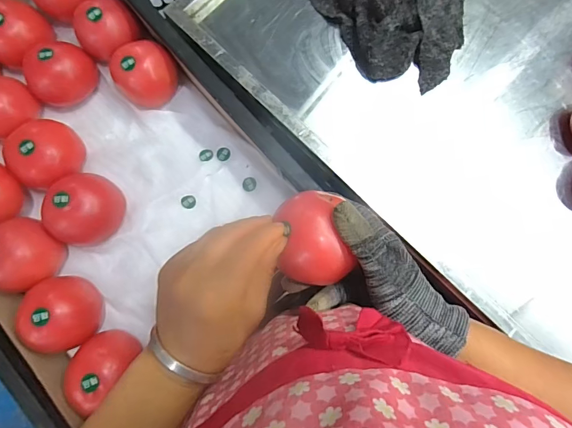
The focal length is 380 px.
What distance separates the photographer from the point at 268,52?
1.530 ft

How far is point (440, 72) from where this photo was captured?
1.465 feet

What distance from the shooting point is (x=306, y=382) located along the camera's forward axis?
199 mm

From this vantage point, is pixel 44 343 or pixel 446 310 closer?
pixel 446 310

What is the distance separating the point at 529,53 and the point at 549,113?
8.4 cm

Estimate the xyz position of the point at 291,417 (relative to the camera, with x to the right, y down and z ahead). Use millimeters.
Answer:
(3, 90, 181)

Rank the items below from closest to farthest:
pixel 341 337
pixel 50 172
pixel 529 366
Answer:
1. pixel 341 337
2. pixel 529 366
3. pixel 50 172

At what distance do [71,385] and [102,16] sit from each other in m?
0.38

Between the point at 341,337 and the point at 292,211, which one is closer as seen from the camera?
the point at 341,337

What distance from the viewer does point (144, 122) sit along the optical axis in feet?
1.51

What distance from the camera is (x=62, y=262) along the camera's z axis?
450 mm

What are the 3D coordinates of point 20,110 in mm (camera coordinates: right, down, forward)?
(-296, -118, 440)

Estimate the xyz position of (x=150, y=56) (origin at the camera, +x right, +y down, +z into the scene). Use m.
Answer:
(-0.146, -0.172, 0.411)

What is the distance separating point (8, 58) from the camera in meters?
0.44

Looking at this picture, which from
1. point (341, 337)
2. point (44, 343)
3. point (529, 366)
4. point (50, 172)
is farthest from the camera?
point (50, 172)

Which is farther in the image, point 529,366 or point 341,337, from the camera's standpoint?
point 529,366

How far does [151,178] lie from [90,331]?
6.77 inches

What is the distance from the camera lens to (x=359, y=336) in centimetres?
22.9

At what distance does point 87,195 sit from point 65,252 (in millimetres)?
84

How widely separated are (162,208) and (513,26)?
0.49m

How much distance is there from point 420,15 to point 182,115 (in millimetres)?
303

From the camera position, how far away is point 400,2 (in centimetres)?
41.4

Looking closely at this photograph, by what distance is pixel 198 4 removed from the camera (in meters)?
0.46
